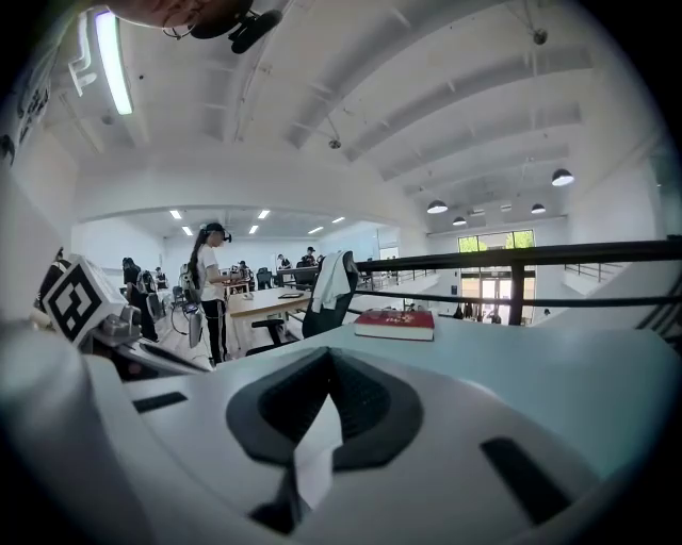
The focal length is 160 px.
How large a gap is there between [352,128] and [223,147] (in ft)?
8.161

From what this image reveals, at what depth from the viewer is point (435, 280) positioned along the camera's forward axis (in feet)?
18.461

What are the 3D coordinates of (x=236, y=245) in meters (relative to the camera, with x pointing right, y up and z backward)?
(-3.504, 0.891, -5.138)

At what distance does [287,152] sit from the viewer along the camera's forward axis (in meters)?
2.757

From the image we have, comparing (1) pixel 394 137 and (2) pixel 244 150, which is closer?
(2) pixel 244 150

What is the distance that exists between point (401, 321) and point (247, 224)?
600.7cm

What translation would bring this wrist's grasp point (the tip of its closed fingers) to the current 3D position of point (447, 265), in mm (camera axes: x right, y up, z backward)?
(568, 78, -606)

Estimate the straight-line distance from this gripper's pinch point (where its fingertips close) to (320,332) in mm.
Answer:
1020

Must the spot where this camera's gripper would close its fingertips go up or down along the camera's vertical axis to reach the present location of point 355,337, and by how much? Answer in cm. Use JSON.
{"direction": "down", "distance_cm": 18.7}

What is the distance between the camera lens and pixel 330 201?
133.58 inches

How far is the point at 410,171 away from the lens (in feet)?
12.990

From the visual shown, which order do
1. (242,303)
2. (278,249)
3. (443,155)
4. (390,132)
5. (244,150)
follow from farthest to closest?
1. (278,249)
2. (443,155)
3. (390,132)
4. (244,150)
5. (242,303)

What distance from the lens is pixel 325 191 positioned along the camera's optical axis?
130.06 inches

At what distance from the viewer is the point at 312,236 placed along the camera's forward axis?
5743 mm

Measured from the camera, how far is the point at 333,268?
1.057m

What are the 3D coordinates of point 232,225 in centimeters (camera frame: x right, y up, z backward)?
(-365.4, 162.5, -507.8)

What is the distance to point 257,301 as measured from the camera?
134.2cm

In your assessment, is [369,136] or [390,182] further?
[390,182]

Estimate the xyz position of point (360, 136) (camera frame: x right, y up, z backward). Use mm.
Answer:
(561, 2950, -2919)

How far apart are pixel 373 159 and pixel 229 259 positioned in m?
5.524

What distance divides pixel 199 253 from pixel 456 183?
21.673 feet

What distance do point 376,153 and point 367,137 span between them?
64.4cm

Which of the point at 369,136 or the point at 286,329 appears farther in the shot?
the point at 369,136

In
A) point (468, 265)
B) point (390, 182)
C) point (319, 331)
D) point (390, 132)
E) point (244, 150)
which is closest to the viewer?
point (468, 265)

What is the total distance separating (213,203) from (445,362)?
3074 mm

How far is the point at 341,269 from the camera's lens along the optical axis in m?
0.988

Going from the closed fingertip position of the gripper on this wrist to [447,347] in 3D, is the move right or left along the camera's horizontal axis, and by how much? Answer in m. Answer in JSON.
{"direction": "right", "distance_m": 0.324}
